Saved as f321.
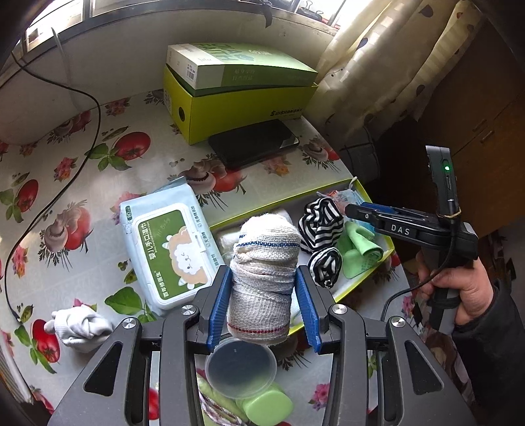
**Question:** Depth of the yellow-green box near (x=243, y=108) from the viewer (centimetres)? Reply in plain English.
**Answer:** That's 30.0 cm.

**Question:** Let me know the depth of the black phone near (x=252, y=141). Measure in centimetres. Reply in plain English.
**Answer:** That's 33.7 cm.

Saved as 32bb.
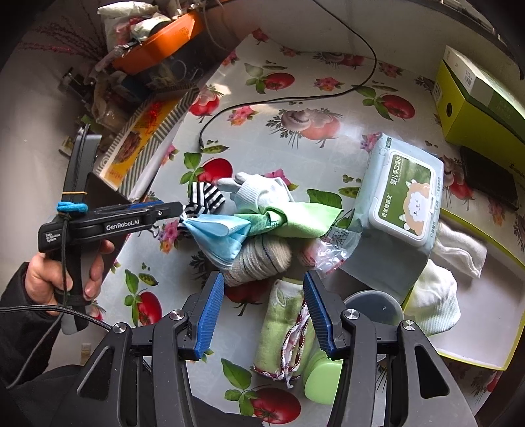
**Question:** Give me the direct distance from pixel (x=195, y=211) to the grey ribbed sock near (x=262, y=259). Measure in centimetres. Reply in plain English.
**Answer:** It's about 11.7 cm.

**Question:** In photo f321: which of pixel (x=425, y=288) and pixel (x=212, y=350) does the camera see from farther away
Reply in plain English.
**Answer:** The farther one is pixel (x=425, y=288).

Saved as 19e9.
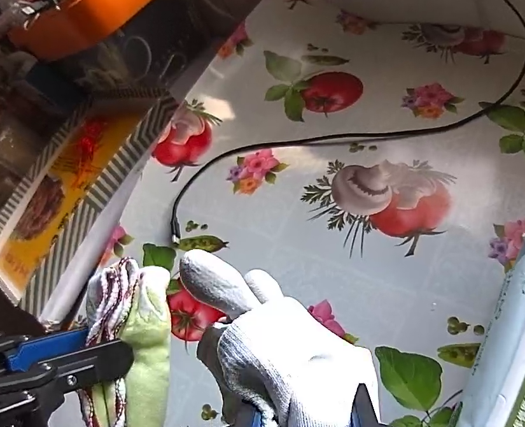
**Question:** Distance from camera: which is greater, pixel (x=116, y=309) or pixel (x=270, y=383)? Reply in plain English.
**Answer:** The more distant is pixel (x=116, y=309).

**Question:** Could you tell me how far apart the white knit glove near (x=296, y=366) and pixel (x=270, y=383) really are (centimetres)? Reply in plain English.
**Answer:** Approximately 0.9 cm.

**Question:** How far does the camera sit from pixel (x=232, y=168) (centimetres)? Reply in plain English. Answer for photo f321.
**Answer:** Depth: 30.9 cm.

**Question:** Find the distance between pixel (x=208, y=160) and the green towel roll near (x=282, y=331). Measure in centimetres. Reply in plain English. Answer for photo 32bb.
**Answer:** Estimated: 28.8 cm.

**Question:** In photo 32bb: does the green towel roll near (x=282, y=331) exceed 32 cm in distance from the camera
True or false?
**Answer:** False

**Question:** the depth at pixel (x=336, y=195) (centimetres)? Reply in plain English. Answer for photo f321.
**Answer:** 28.9 cm or so.

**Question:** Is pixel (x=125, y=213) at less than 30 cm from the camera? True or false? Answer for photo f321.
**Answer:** True

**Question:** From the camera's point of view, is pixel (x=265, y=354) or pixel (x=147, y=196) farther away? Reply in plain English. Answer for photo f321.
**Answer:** Pixel (x=147, y=196) is more distant.

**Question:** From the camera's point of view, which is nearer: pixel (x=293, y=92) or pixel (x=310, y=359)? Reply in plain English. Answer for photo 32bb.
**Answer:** Pixel (x=310, y=359) is the nearer one.

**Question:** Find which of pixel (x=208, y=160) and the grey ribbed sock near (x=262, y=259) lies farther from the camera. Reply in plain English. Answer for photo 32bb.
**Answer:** The farther one is pixel (x=208, y=160).

